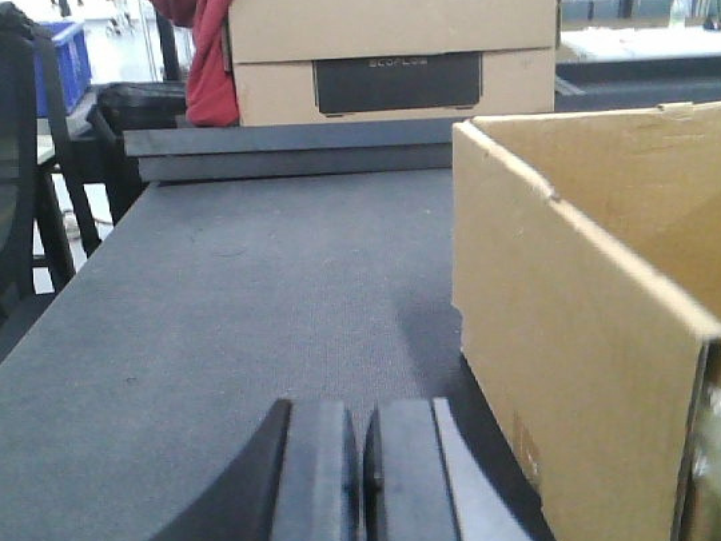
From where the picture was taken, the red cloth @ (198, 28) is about 36 in away.
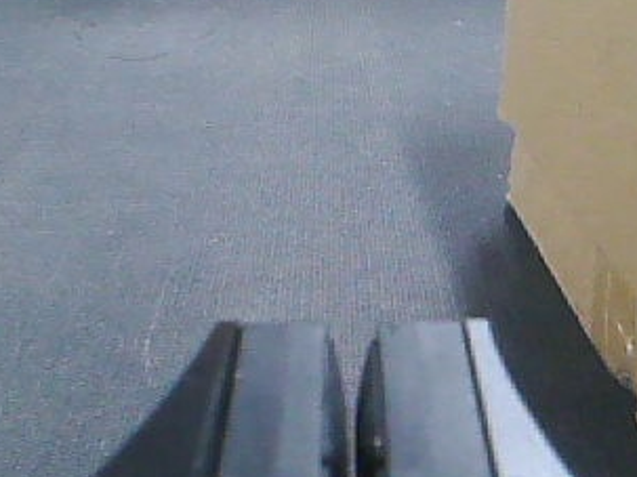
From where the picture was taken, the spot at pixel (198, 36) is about 30 in away.
